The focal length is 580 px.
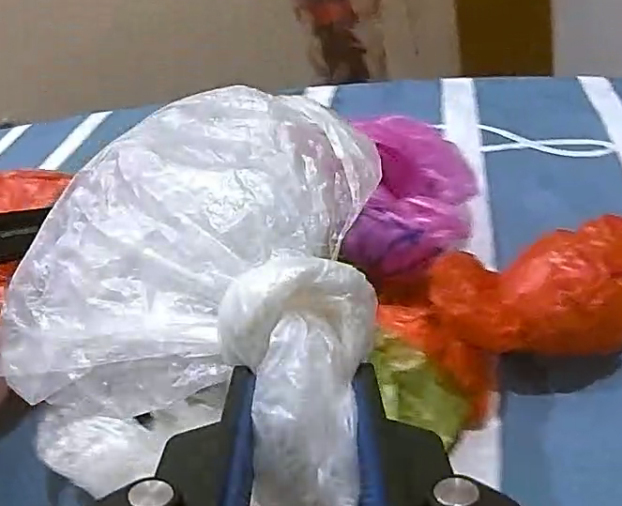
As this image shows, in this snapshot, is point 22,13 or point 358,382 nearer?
point 358,382

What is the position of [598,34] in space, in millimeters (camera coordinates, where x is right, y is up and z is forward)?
(487, 367, 845)

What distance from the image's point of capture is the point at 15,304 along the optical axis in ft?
0.54

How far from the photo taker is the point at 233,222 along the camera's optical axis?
139 millimetres

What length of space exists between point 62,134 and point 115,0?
0.51 m

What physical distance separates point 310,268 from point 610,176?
0.32m

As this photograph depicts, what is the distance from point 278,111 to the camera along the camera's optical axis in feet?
0.56

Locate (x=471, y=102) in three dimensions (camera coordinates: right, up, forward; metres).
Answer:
(0.138, 0.128, 0.473)

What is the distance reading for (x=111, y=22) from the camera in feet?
3.28

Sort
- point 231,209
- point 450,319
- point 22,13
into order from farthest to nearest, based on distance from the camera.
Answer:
point 22,13 > point 450,319 > point 231,209

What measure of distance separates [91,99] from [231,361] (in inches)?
45.05

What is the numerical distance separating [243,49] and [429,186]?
803mm

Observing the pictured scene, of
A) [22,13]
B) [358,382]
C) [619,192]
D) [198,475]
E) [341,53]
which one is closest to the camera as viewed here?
[198,475]

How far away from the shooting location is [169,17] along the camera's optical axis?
980 millimetres

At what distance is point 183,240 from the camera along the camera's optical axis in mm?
142

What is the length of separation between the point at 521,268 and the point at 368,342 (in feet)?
0.47

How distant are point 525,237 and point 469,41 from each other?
685mm

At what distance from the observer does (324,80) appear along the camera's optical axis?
650mm

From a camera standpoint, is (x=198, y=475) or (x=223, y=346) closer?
(x=198, y=475)

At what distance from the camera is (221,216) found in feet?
0.46

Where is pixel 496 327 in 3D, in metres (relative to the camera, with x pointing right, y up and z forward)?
(0.074, -0.030, 0.223)

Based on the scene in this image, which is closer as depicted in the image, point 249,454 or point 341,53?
point 249,454

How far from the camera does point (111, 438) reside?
0.695 feet
